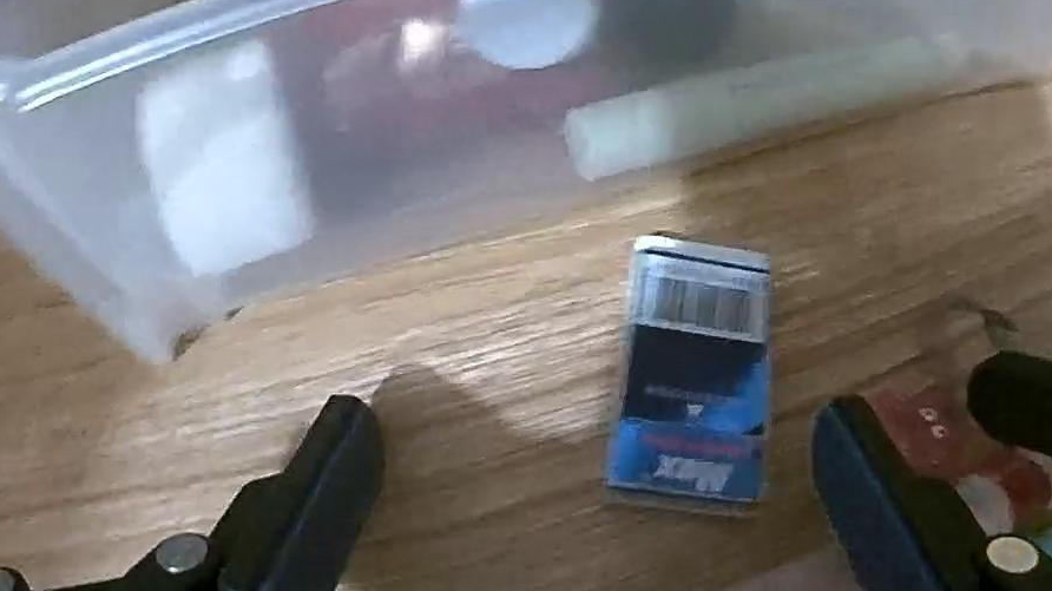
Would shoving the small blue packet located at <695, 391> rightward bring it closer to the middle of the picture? No
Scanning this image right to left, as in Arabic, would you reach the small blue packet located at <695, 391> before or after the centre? Before
